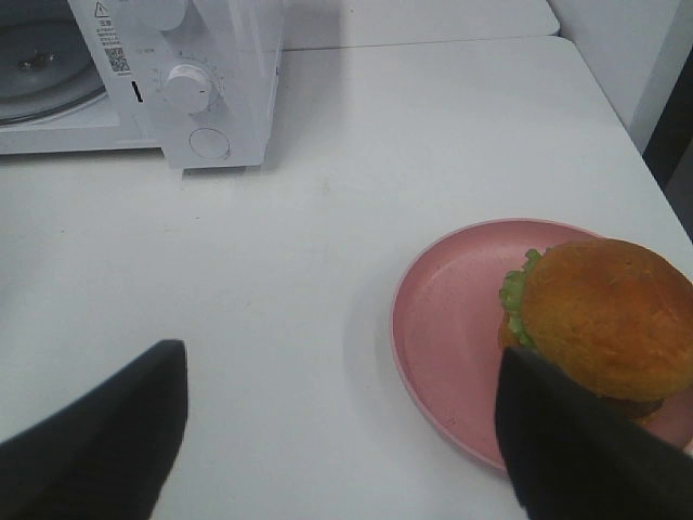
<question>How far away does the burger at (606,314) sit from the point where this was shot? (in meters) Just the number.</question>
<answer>0.295</answer>
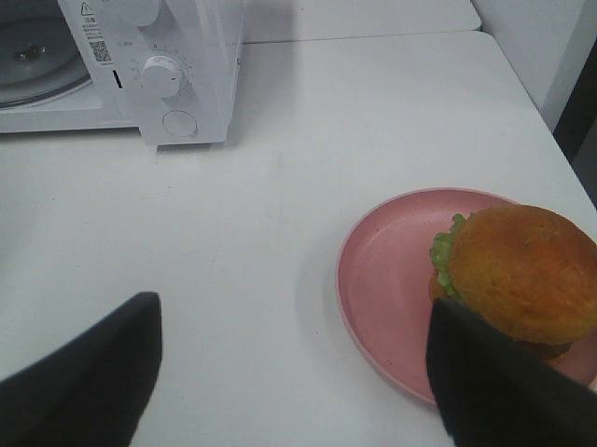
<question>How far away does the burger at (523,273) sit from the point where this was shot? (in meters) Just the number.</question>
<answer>0.294</answer>
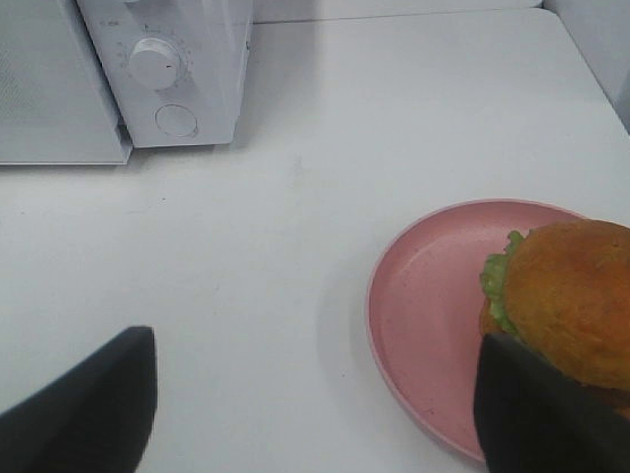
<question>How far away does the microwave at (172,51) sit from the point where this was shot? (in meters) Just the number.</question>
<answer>0.435</answer>
